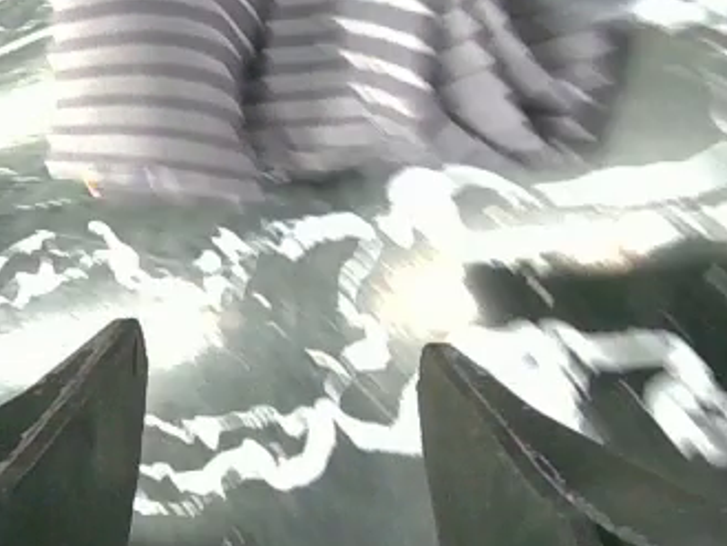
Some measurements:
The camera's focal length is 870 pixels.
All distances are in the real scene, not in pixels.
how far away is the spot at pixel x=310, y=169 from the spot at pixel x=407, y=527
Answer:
The direct distance between the spot at pixel x=407, y=527 and the spot at pixel x=310, y=169 works out to 3.5 inches.
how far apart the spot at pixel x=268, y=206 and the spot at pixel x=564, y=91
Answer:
A straight line from the spot at pixel x=268, y=206 to the spot at pixel x=564, y=91 would be 3.2 inches long.
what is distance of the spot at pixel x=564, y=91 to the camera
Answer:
The camera's distance to the spot at pixel x=564, y=91 comes out to 7.2 inches.
